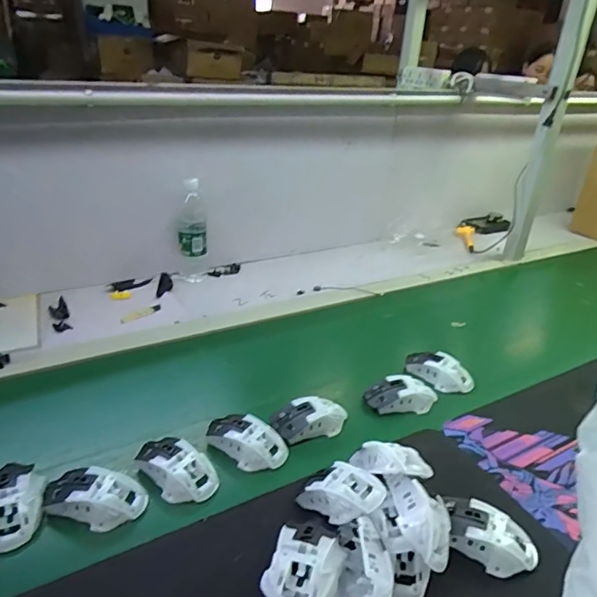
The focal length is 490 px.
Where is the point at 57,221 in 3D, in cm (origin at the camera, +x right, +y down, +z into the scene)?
(-54.9, -17.5, 112.1)

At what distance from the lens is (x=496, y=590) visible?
1.668 feet

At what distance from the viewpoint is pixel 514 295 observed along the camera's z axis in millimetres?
1312

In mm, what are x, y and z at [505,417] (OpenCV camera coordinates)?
(307, 177, 731)

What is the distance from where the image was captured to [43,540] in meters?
0.536

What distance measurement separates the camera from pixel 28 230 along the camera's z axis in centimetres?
107.5

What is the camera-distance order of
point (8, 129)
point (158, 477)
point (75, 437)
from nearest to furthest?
point (158, 477) < point (75, 437) < point (8, 129)

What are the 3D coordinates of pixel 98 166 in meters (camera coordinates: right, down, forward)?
(-0.437, -0.289, 1.073)

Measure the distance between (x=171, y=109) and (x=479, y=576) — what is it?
0.963m

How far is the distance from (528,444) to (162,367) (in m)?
0.573

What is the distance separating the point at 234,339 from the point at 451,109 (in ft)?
3.005

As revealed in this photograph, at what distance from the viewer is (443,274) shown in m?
1.206

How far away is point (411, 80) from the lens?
1.486 meters

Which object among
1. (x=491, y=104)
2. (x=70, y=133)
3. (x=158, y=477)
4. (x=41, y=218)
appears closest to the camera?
(x=158, y=477)

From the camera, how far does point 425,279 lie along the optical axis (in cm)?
116.5

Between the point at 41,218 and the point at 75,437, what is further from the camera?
the point at 41,218

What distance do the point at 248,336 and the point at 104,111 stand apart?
517 millimetres

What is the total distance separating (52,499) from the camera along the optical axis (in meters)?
0.556

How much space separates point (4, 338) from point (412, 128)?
1075mm

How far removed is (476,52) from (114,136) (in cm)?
215.2

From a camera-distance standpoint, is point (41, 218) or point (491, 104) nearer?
point (41, 218)

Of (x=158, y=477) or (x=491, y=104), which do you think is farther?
(x=491, y=104)

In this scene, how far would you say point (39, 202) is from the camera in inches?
41.23
